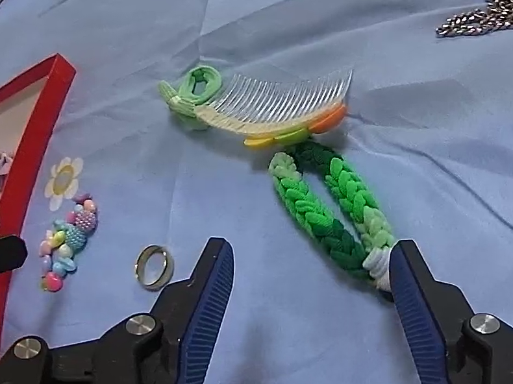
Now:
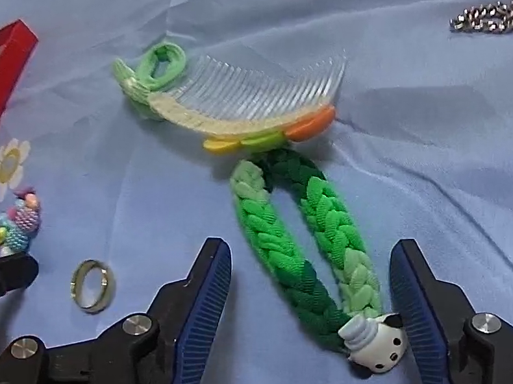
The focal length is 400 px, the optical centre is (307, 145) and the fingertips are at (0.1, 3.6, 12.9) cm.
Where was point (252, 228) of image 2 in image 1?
[291, 198]
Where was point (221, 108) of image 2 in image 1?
[255, 114]
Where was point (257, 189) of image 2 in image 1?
[291, 171]
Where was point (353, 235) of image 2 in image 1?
[368, 196]
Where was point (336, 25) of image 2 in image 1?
[343, 40]
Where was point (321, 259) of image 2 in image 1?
[345, 218]
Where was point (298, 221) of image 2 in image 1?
[324, 193]
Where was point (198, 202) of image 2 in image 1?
[241, 188]
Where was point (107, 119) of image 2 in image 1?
[156, 133]
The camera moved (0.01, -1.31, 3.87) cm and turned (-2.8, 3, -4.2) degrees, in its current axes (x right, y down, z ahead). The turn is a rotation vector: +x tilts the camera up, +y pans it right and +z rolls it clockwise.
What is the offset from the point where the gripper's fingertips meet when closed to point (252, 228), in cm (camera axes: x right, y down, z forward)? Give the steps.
Same point in image 1: (291, 198)
Lens distortion: small
With the camera's turn undone = (291, 198) rotated by (2.8, -3, 4.2) degrees = (267, 176)
Disparity in y = 176 - 228 = -52 px
Pixels from centre = 176 - 145 = 31 px
Depth = (focal length · move down - pixels from centre · move ahead) / disparity = (400 · (-1.31) - 31 · 3.87) / (-52) = (-524 - 119.97) / (-52) = -643.97 / (-52) = 12.4 cm
Right of the camera = (x - centre x) · depth / focal length = (252 - 307) · 12.4 / 400 = -1.7 cm
Down from the camera = (y - centre y) · depth / focal length = (228 - 145) · 12.4 / 400 = 2.6 cm
From the fingertips = (right, down, depth) - fingertips = (-1.7, 2.6, 12.4) - (0.1, 3.6, 12.9) = (-1.8, -1.0, -0.5) cm
Between the fingers? maybe
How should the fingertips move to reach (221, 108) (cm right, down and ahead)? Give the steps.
Same point in image 1: (255, 114)
Lens distortion: small
With the camera's turn undone = (255, 114) rotated by (2.8, -3, 4.2) degrees = (236, 89)
Disparity in y = 89 - 108 = -19 px
Pixels from centre = 89 - 145 = -56 px
Depth = (focal length · move down - pixels from centre · move ahead) / disparity = (400 · (-1.31) - (-56) · 3.87) / (-19) = (-524 - (-216.72)) / (-19) = -307.28 / (-19) = 16.2 cm
Right of the camera = (x - centre x) · depth / focal length = (221 - 307) · 16.2 / 400 = -3.5 cm
Down from the camera = (y - centre y) · depth / focal length = (108 - 145) · 16.2 / 400 = -1.5 cm
From the fingertips = (right, down, depth) - fingertips = (-3.5, -1.5, 16.2) - (0.1, 3.6, 12.9) = (-3.6, -5.1, 3.3) cm
Between the fingers? no
